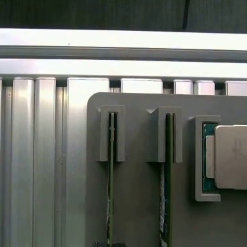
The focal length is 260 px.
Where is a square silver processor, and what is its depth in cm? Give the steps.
Location: (242, 157)
Opposite edges: (242, 125), (242, 189)
Size in pixels = 189 − 125 = 64 px
Physical size ≈ 4.3 cm
Distance = focal length × physical size ÷ size in pixels = 260 × 4.3 ÷ 64 = 17.5 cm
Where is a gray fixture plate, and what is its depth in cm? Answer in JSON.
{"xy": [141, 211], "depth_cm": 18.2}
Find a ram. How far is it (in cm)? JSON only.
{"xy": [110, 184], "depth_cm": 16.0}
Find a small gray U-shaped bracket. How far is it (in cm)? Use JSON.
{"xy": [111, 134], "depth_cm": 16.2}
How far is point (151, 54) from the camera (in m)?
0.198
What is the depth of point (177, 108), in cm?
16.2
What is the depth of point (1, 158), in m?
0.190
